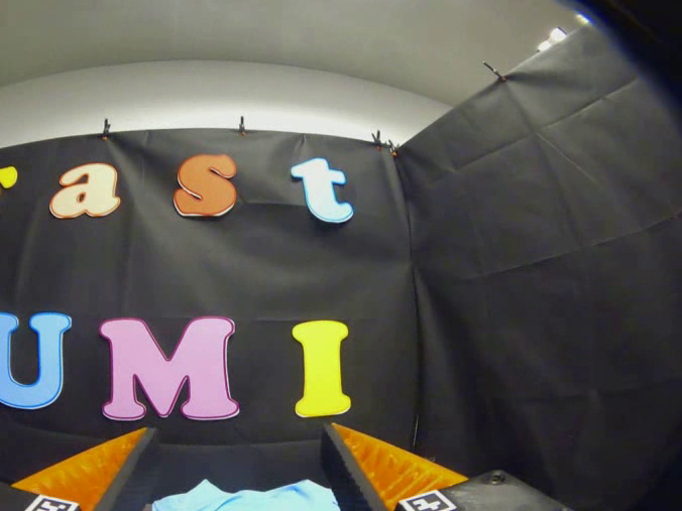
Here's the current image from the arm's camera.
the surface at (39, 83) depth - 132.4 centimetres
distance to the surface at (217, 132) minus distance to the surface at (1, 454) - 76.5 centimetres
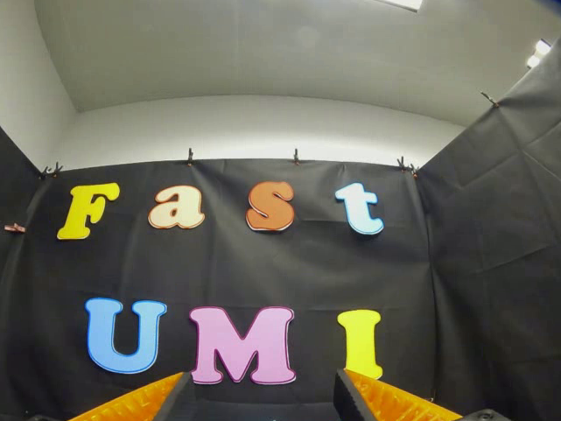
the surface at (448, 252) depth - 103.6 centimetres
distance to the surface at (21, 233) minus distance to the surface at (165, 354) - 21.0 centimetres
